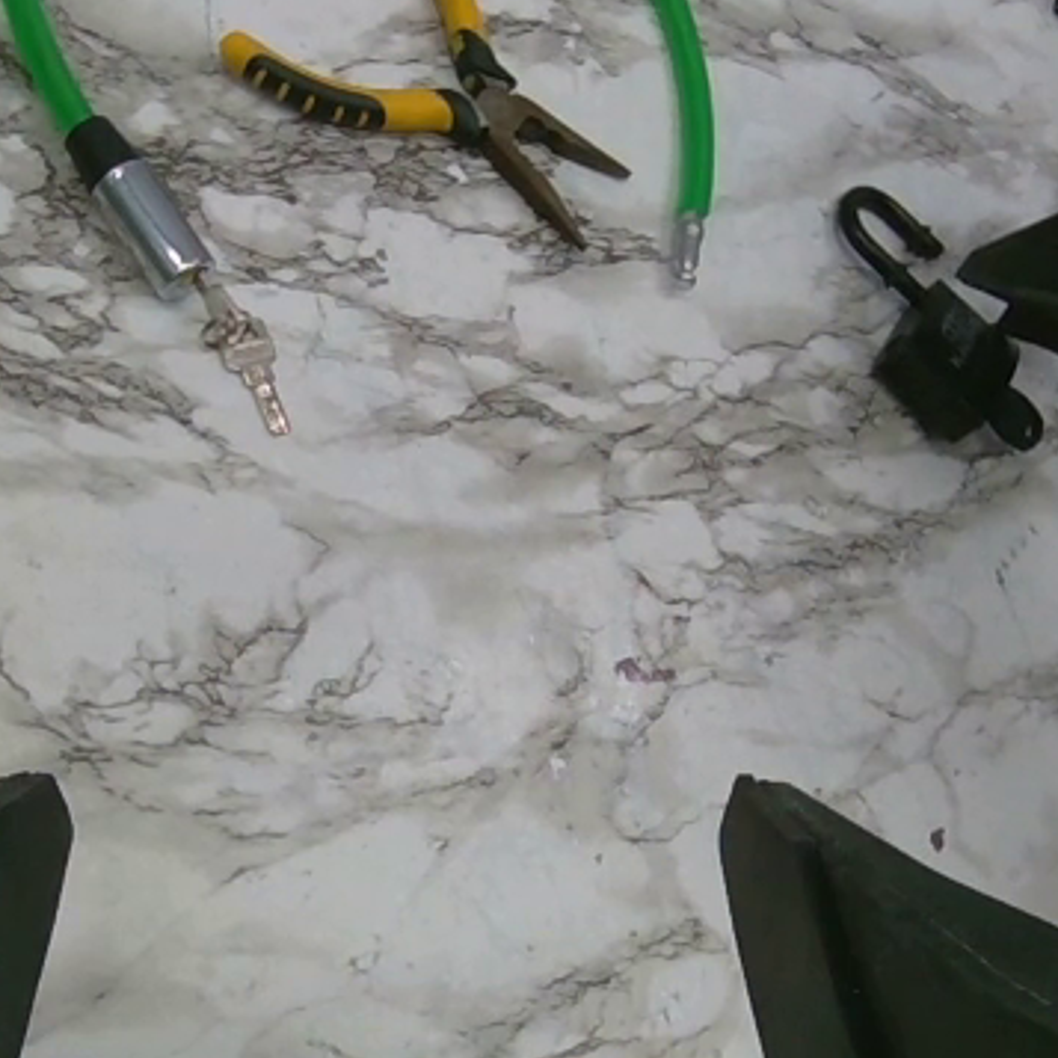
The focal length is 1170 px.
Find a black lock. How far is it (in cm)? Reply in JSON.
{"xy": [946, 366], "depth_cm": 47.6}
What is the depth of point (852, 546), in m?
0.473
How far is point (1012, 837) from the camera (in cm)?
47.7
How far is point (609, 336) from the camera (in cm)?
44.8
